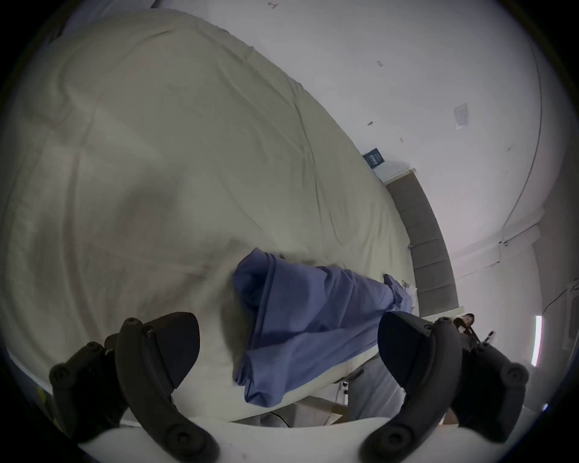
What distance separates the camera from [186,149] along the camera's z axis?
5.24 inches

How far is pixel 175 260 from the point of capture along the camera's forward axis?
0.340 ft

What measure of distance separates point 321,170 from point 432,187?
1861 mm

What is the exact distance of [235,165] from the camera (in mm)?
174

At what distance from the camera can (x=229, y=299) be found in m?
0.124

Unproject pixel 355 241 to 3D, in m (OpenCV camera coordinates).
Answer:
(0.146, 0.020, 0.357)

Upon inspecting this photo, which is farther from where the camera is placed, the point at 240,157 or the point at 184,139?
the point at 240,157

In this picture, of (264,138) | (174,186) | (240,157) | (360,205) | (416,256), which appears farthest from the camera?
(416,256)

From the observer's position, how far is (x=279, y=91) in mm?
365

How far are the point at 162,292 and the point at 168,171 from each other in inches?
3.82

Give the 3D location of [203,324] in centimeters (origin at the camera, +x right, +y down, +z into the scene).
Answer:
(-6.1, 6.6, 10.1)

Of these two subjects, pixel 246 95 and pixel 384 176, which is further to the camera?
pixel 384 176

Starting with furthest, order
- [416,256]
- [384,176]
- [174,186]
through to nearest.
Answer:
[384,176] > [416,256] > [174,186]

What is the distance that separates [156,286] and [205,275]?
0.125 ft

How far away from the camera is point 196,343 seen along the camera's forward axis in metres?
0.071

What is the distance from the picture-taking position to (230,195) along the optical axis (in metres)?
0.158

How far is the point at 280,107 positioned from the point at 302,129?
7.4 cm

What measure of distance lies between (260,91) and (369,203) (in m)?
0.512

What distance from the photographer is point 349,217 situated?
369 millimetres

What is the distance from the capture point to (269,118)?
0.867ft

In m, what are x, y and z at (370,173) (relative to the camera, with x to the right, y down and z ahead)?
(0.496, -0.358, 0.933)

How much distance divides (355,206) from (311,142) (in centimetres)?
20.5

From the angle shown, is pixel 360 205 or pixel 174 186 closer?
pixel 174 186
